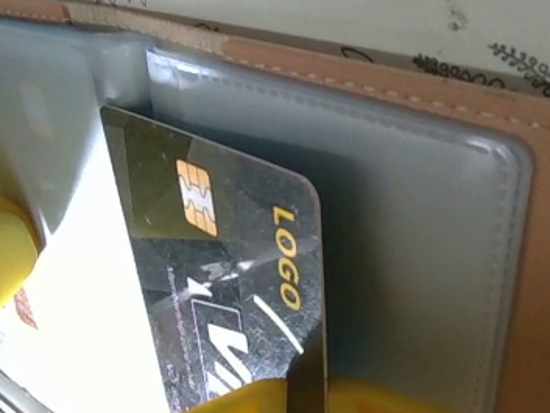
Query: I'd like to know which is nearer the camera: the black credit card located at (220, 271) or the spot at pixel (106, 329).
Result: I'd say the black credit card located at (220, 271).
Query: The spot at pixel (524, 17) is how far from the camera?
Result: The camera is 6 cm from the spot at pixel (524, 17).
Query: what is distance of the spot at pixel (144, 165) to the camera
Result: It's about 11 cm away.
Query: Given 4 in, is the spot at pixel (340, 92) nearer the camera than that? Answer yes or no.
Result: Yes.
